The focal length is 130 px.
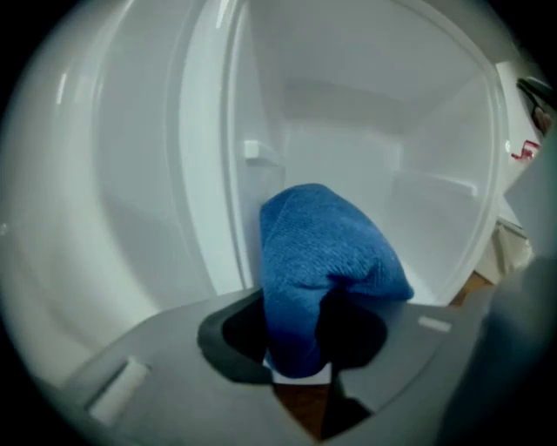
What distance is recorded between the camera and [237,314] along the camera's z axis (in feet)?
0.194

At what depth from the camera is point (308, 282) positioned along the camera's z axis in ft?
0.228

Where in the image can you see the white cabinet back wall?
[348,131]

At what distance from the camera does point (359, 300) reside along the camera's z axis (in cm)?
6.0

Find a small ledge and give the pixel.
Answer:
(258, 152)

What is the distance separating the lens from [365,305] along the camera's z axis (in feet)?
0.183

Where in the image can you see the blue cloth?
[322, 256]
